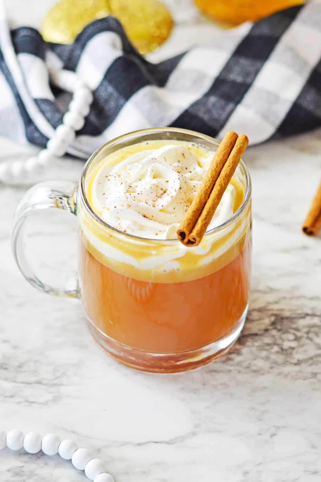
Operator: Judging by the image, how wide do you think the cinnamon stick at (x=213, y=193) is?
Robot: around 0.4 in
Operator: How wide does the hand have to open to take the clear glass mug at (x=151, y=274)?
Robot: around 4.4 in
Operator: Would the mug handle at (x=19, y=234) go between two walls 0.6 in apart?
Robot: no
